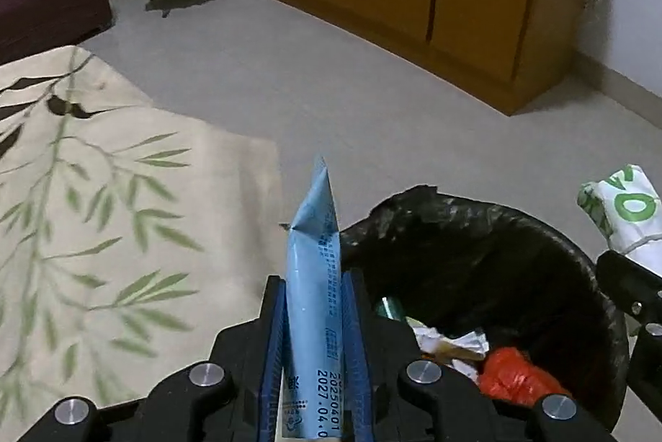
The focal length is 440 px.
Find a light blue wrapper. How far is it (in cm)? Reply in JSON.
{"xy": [312, 360], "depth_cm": 10.1}
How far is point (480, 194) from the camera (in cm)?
105.3
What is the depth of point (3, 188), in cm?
21.9
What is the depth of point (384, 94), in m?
1.388
